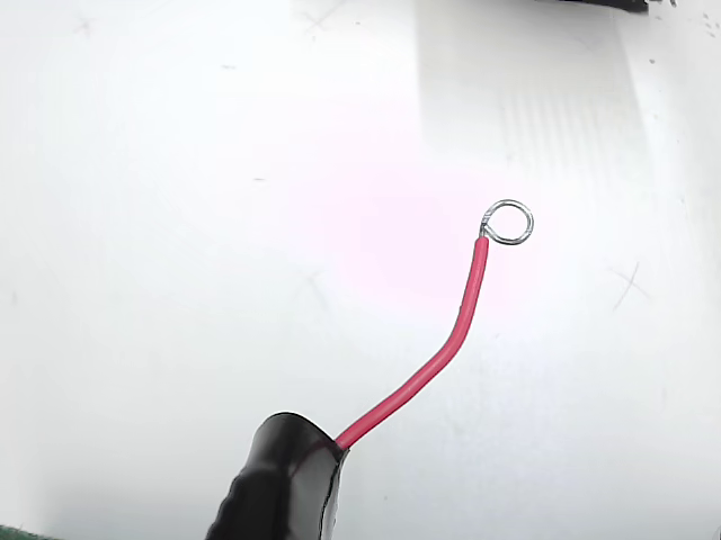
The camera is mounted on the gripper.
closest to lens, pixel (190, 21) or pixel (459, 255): pixel (459, 255)
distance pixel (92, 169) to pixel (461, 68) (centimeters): 14.7
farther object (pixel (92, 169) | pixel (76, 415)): pixel (92, 169)
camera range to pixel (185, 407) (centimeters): 23.3
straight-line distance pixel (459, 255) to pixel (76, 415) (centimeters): 13.8
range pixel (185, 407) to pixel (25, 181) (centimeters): 11.5
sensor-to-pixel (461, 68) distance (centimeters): 29.3
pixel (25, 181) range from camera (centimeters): 26.9
